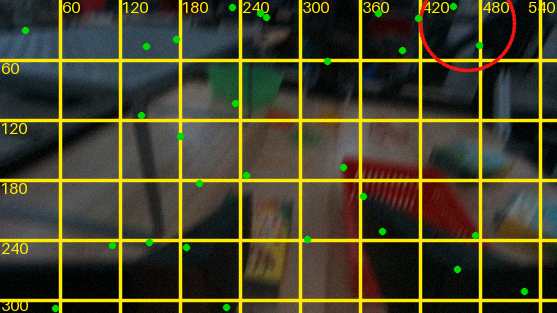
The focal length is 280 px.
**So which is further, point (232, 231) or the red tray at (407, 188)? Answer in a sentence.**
The red tray at (407, 188) sits farther back.

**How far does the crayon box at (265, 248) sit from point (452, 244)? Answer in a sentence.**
I'd say 19.5 cm.

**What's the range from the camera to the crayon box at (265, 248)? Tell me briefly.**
Somewhere near 24.4 cm.

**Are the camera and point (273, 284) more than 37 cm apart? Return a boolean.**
false

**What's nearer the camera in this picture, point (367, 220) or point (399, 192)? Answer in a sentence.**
It's point (367, 220).

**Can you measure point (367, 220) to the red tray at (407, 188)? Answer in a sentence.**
It comes to 26.2 cm.

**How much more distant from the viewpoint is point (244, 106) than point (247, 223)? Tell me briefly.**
50.7 cm farther.

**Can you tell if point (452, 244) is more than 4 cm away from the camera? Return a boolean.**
true

